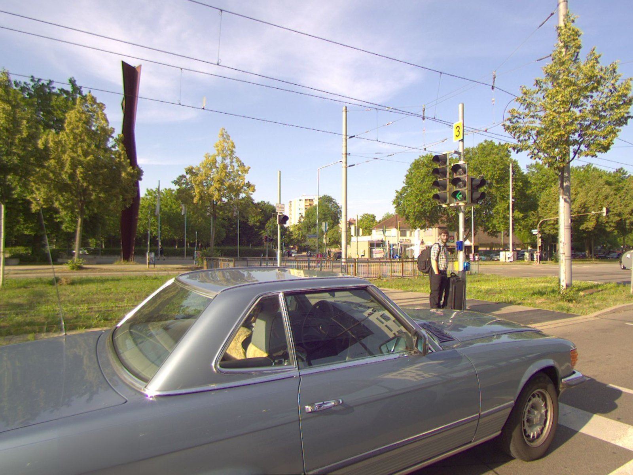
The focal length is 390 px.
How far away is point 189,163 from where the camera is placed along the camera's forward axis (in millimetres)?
29554

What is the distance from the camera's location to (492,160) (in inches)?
2063

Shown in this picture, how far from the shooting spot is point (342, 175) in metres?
21.8

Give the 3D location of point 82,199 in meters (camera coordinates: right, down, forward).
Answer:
(-16.96, -2.63, 27.56)

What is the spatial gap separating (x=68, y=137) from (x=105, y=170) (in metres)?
2.95

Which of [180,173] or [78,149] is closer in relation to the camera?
[78,149]

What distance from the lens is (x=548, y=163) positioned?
392 inches

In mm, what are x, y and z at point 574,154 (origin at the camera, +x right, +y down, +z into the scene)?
(6464, -1998, 10087)

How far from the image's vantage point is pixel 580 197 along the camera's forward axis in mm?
53313

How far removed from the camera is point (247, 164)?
103 feet

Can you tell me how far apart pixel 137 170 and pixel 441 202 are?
24998 millimetres

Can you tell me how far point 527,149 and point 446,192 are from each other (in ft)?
12.3

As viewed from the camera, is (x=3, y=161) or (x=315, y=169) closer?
(x=3, y=161)

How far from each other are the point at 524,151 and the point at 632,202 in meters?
71.2

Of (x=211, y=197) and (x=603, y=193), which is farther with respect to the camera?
(x=603, y=193)

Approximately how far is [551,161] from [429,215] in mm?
52938

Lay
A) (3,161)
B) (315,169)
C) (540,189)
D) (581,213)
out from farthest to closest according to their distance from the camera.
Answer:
(540,189)
(581,213)
(315,169)
(3,161)

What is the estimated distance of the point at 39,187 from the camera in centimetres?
2511

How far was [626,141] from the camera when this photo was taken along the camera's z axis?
2054cm

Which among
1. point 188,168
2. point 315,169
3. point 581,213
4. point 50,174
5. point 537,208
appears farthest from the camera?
point 537,208

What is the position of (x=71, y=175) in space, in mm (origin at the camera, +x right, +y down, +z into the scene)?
(-15708, -3830, 24324)

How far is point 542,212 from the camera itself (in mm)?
54614

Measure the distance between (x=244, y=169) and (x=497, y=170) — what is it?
37695 mm
